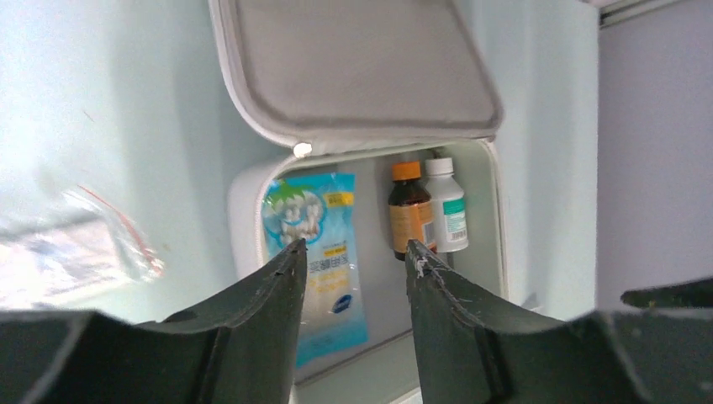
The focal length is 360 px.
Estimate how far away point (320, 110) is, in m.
0.25
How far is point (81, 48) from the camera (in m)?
0.25
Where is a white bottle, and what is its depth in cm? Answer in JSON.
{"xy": [446, 193], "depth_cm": 37.8}
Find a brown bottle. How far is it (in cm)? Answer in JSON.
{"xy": [409, 198], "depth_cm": 35.8}
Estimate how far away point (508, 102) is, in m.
0.49
